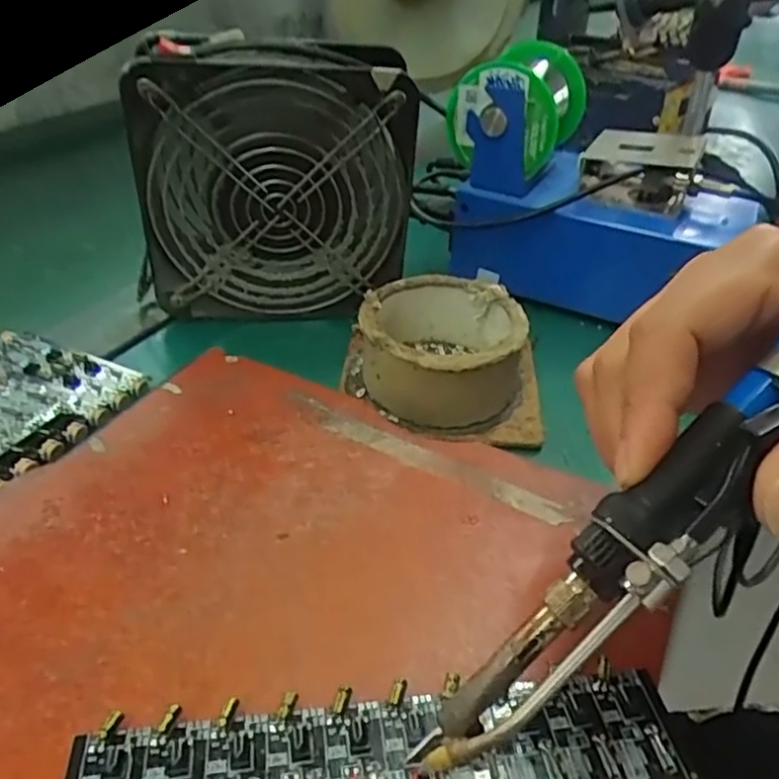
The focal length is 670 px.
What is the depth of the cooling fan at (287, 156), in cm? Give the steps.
Endpoints: (128, 147), (415, 147)
Actual span ≈ 16.8 cm
Span in the image = 415 − 128 = 287 px
Distance = focal length × actual span / span in the image = 670 × 16.8 / 287 = 39.2 cm
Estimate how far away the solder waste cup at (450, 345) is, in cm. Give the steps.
Endpoints: (341, 378), (535, 379)
Actual span ≈ 10.6 cm
Span in the image = √((535 − 341)² + (379 − 378)²) = 194 px
Distance = focal length × actual span / span in the image = 670 × 10.6 / 194 = 36.6 cm
